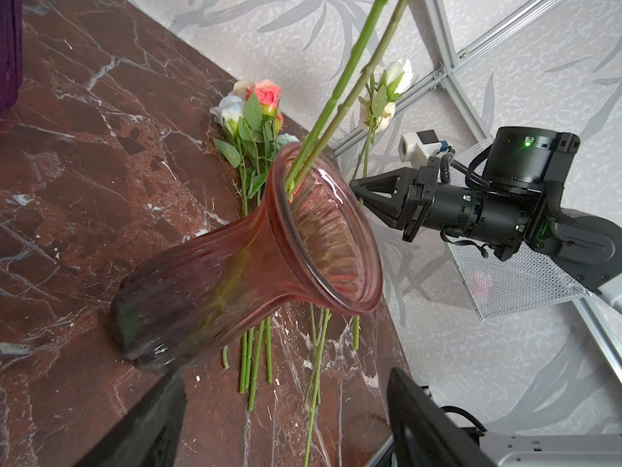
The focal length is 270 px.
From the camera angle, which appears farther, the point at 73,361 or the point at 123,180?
the point at 123,180

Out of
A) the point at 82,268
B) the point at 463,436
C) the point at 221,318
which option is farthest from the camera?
the point at 82,268

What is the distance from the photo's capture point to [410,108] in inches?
34.09

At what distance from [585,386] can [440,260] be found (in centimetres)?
34.4

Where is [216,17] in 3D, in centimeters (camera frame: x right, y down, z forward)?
(-18.2, -39.0, 49.9)

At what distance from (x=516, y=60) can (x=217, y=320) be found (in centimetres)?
92.8

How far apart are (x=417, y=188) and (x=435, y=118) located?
59.9cm

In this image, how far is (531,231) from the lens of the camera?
0.324 metres

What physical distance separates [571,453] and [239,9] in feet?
2.629

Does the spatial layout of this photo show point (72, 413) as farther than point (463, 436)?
Yes

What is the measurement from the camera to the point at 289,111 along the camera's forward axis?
763 millimetres

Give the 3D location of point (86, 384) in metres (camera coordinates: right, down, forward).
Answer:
(-0.178, 0.111, 0.198)

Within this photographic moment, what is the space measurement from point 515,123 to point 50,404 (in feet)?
3.136

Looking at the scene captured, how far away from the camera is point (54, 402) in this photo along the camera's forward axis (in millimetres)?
181

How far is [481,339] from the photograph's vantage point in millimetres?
711

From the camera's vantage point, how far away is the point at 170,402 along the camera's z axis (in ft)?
0.263

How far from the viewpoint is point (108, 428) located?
0.201m

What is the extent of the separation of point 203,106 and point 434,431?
0.504 meters

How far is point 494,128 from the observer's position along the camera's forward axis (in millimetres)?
745

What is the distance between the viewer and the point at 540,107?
2.296ft

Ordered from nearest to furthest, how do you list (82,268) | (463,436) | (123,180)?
1. (463,436)
2. (82,268)
3. (123,180)

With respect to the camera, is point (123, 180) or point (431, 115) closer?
point (123, 180)

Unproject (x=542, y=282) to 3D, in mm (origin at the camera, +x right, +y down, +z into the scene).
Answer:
(492, 96, 633)
